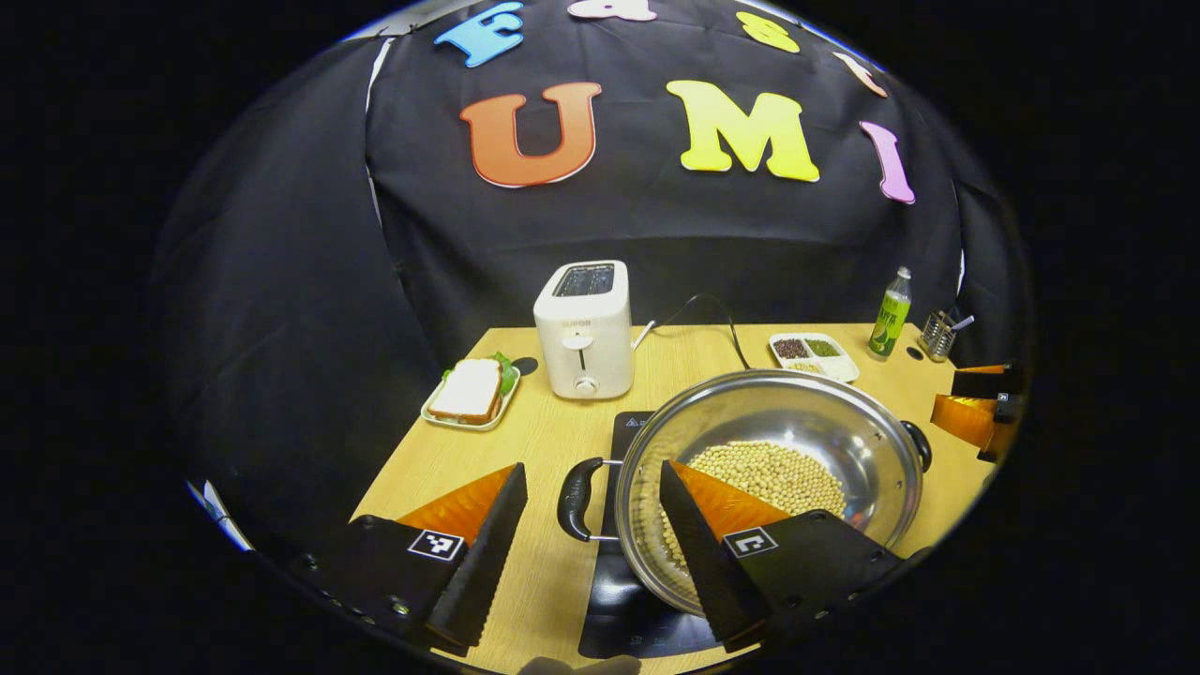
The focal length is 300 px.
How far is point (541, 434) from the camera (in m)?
0.366
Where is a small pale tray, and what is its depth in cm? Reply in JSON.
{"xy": [435, 420], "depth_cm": 36.8}
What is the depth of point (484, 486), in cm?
11.5
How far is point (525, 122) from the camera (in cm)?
44.5
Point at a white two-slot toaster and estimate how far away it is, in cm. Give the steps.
Position in the image: (581, 307)
Opposite edges: (538, 334), (630, 327)
Size in the image = √((630 − 538)² + (334 − 327)²) = 92 px
Physical size ≈ 11.4 cm
Depth = focal length × physical size / size in the image = 300 × 11.4 / 92 = 37.2 cm
